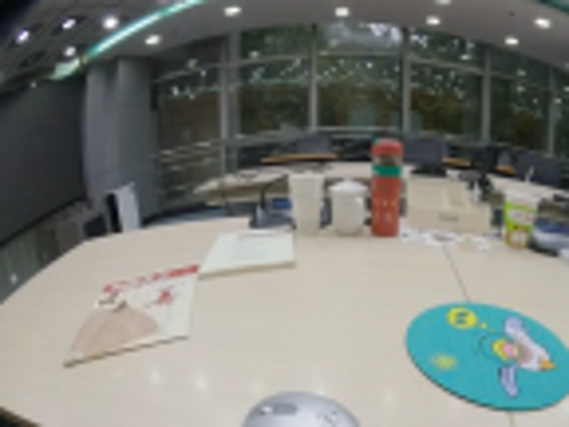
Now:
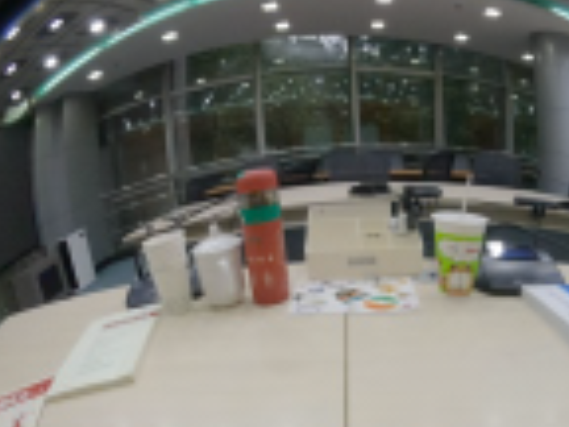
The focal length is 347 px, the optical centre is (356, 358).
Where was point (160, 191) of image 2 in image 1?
[207, 156]
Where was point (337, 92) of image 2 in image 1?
[384, 78]
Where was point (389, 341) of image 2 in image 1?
[477, 264]
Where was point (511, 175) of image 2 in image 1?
[551, 176]
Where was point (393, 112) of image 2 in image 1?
[438, 103]
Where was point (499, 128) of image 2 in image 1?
[541, 129]
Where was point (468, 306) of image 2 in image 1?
[523, 256]
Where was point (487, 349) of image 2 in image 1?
[539, 277]
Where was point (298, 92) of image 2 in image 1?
[346, 75]
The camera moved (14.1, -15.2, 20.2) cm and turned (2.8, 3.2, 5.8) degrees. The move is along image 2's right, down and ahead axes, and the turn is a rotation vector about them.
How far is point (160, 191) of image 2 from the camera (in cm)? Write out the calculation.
Match in image 1: (207, 156)
Lens distortion: too large to triangulate
Estimated depth ≈ 425.5 cm
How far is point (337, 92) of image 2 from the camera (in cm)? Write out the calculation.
Match in image 1: (384, 78)
Lens distortion: too large to triangulate
Estimated depth ≈ 395.1 cm
